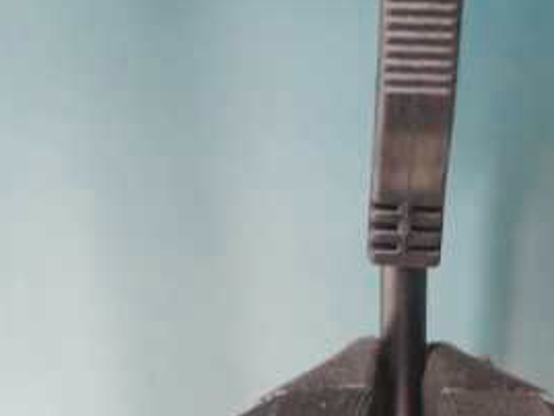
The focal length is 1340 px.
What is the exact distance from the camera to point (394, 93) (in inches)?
6.19

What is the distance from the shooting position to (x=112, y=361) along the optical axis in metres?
0.21

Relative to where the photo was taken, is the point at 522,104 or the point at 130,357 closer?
the point at 522,104

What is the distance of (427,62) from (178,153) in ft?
0.16

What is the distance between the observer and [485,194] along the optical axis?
191 mm

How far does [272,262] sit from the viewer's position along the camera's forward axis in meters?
0.20

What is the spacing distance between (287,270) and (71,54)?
0.04 meters

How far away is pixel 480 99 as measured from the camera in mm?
184

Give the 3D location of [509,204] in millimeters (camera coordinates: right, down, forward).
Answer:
(33, -1, 191)

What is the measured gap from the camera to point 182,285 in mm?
203

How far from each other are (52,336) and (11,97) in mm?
39

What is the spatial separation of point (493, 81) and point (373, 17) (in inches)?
0.73

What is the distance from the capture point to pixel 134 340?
20.9 cm

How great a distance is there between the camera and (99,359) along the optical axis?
0.21 meters

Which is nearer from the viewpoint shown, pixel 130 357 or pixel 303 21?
pixel 303 21

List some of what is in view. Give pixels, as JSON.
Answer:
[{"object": "USB cable", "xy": [402, 312]}]

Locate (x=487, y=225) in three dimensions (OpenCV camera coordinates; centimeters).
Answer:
(3.0, 0.2, 19.3)
